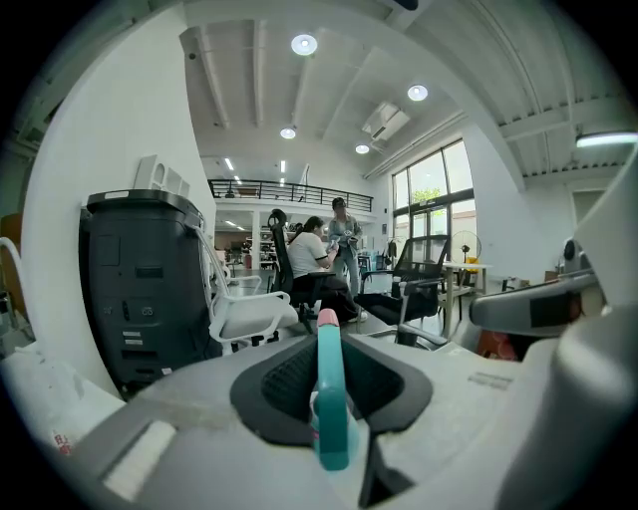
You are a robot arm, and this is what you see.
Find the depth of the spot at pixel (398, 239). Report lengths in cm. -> Approx. 504.0 centimetres
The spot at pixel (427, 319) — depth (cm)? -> Approx. 165.2 centimetres
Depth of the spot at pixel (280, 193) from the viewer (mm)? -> Approx. 5267 millimetres
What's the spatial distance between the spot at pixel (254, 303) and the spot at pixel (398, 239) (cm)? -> Approx. 539.9 centimetres
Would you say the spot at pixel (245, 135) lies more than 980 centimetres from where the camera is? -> No
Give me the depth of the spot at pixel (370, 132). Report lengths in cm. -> Approx. 379.9 centimetres
